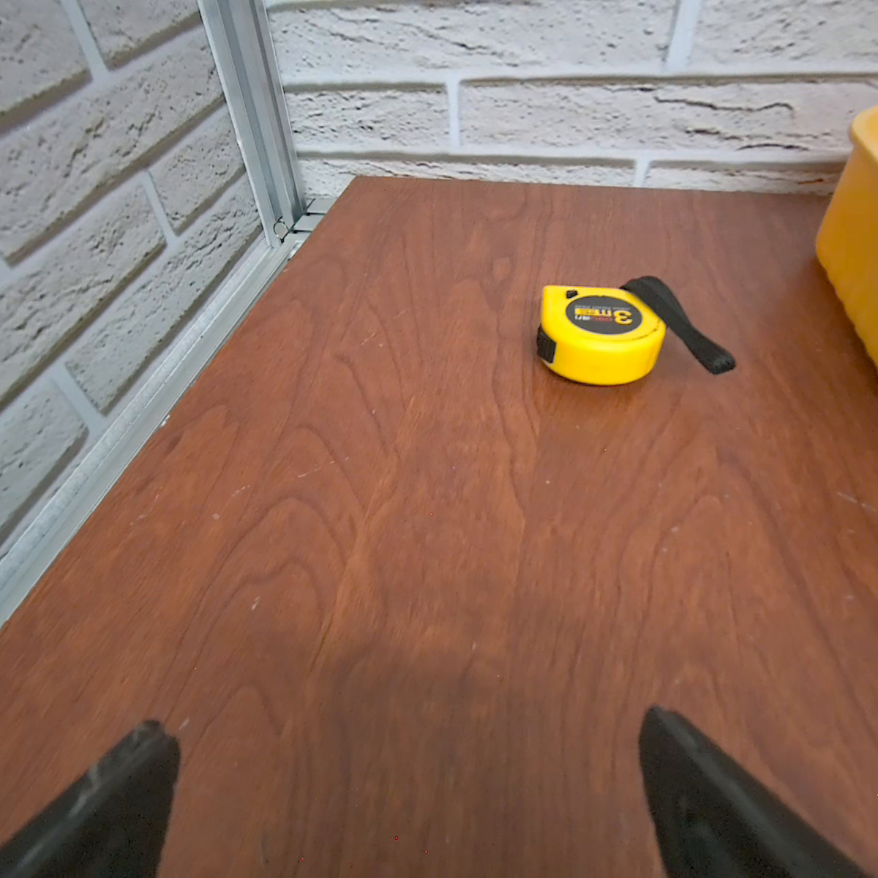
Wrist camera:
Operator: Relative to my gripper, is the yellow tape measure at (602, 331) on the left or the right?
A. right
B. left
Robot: A
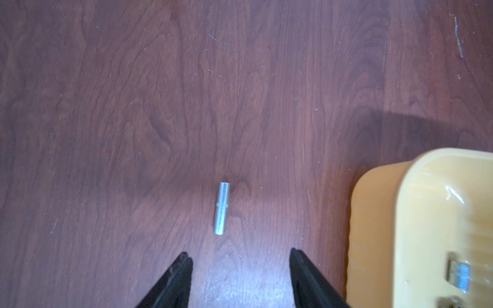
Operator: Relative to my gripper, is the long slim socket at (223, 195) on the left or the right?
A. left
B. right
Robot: A
